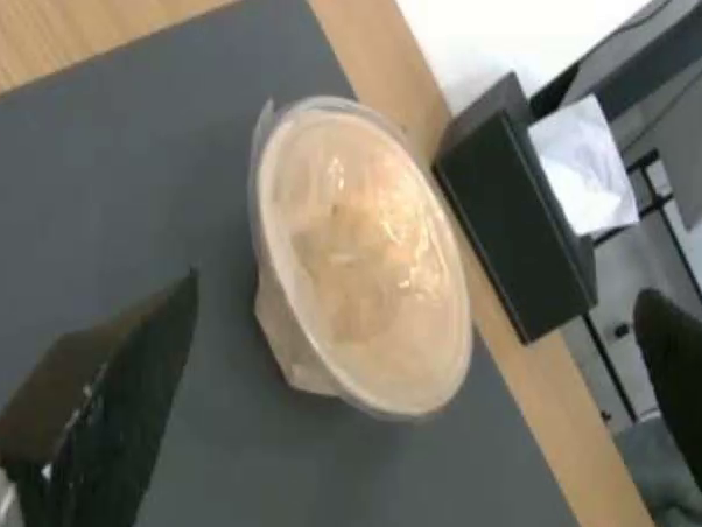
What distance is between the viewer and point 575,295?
614 millimetres

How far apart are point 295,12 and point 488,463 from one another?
33.8cm

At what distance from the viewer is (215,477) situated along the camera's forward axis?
0.277 m

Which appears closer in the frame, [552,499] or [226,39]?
[226,39]

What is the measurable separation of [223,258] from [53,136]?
9.9 cm

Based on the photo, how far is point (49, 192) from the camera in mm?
264

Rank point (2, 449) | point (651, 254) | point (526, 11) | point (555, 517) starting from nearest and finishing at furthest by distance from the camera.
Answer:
point (2, 449) < point (555, 517) < point (526, 11) < point (651, 254)

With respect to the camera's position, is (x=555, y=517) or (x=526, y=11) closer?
(x=555, y=517)

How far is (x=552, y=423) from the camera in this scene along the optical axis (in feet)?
2.091

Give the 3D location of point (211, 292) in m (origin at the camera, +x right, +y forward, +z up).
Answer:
(-0.077, 0.318, -0.012)

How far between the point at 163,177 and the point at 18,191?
0.080 m

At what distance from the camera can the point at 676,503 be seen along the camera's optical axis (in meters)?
1.194

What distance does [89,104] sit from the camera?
0.983ft

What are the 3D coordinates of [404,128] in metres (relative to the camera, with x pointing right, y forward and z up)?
(0.056, 0.602, 0.105)

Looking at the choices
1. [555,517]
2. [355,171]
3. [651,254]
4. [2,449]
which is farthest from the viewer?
[651,254]

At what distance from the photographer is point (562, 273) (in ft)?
2.002

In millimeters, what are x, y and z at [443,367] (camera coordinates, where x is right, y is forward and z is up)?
(59, 358, -50)

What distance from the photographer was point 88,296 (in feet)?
0.855

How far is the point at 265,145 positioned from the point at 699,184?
172.2cm

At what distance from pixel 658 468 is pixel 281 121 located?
1.282 m

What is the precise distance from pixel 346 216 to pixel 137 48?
14.9 centimetres

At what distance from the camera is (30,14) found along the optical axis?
11.52 inches

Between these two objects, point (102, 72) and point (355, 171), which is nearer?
point (102, 72)
